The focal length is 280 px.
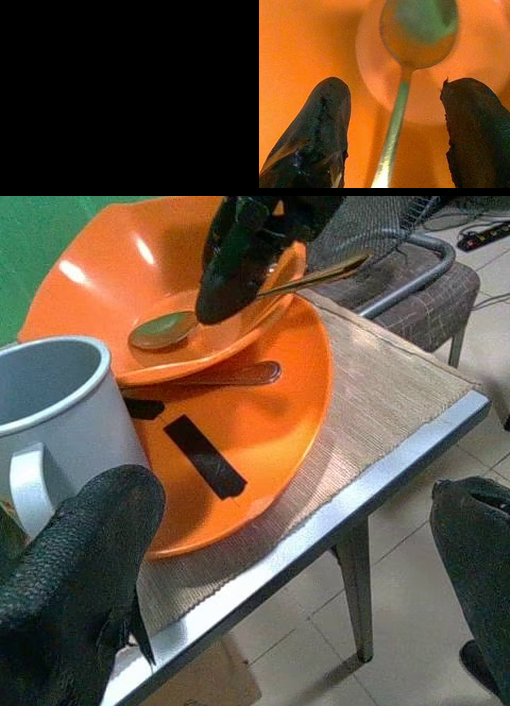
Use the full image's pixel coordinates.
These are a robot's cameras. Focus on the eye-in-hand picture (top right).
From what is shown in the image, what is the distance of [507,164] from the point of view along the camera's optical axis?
6.3cm

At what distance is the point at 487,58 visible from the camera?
0.171 metres

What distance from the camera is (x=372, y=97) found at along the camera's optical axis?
0.145m

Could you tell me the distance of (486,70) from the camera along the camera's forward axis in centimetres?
16.9

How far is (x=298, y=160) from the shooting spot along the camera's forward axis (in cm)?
6.3

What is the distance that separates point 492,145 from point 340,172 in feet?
0.126

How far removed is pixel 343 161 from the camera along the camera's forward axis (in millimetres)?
78

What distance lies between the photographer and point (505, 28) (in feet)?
0.576

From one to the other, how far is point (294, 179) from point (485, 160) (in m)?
0.045

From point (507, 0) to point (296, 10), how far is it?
130 mm

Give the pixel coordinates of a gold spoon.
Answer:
[419,19]

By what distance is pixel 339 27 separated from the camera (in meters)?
0.145

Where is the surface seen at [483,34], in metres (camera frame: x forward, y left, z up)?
(0.172, -0.061, 0.037)

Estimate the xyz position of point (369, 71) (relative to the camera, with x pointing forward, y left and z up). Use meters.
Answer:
(0.150, 0.008, 0.012)
